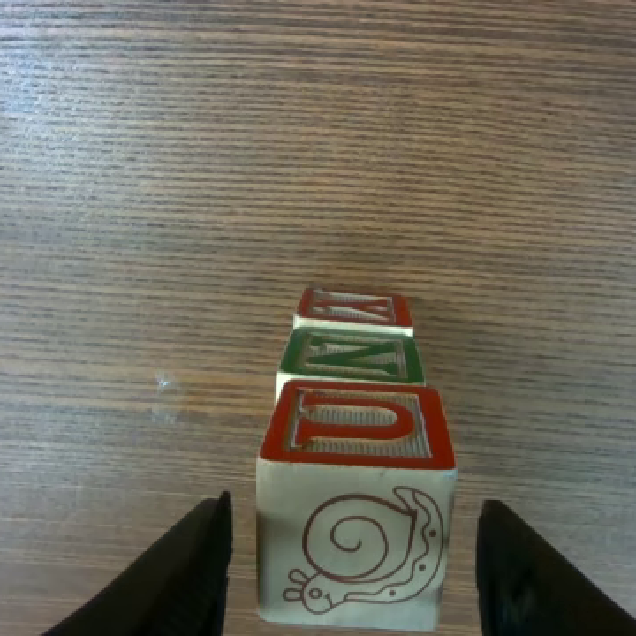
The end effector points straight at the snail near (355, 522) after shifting 0.1 centimeters to the right and 0.7 centimeters up.
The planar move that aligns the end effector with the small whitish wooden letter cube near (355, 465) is 0.1 centimeters to the right and 1.6 centimeters up.
